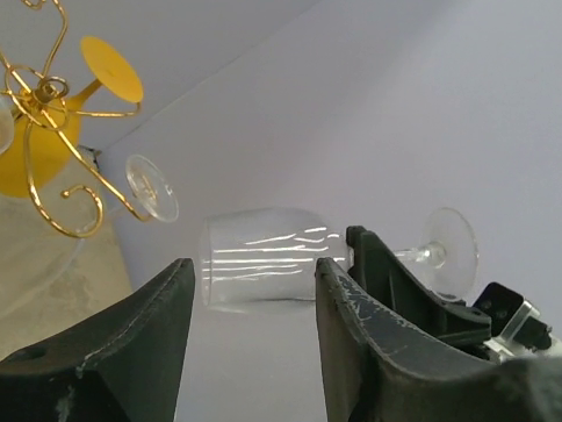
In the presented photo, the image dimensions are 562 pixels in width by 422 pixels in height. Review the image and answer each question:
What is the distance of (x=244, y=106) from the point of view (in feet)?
2.90

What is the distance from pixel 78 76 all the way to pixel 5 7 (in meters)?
0.18

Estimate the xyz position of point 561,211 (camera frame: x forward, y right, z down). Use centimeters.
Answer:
(67.4, 42.1, 0.0)

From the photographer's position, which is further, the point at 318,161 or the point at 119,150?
the point at 119,150

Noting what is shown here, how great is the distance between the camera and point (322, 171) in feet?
2.65

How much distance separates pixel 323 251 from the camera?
0.30 meters

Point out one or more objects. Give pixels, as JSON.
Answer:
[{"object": "held glass", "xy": [268, 259]}]

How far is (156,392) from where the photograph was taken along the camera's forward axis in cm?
10.1

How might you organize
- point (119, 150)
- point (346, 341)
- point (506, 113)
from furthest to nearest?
point (119, 150), point (506, 113), point (346, 341)

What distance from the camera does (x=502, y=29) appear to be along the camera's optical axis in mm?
722

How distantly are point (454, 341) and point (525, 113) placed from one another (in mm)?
522

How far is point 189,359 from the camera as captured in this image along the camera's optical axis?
0.81m

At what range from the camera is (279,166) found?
83.9 centimetres

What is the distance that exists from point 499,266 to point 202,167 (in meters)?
0.56

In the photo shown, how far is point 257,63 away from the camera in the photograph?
88.8 cm

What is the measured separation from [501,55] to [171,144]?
637 millimetres

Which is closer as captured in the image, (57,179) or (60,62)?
(60,62)

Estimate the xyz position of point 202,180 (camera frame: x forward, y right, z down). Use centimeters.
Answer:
(89.3, -15.5, -6.0)
